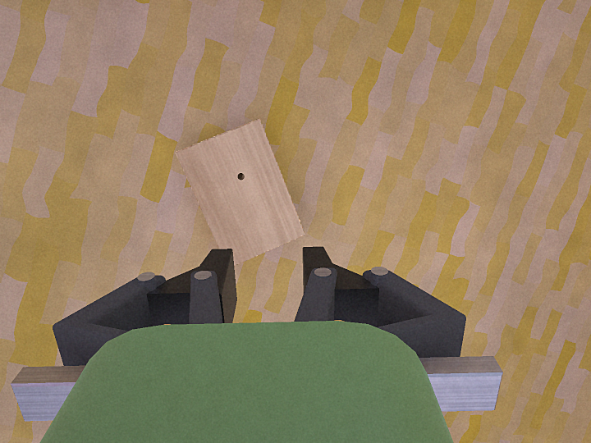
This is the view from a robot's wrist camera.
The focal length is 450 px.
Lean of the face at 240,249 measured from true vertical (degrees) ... 90 degrees
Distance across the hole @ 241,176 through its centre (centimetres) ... 0.4 centimeters
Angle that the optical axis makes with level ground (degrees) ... 73 degrees
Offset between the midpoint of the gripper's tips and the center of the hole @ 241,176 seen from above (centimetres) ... 2.0 centimeters
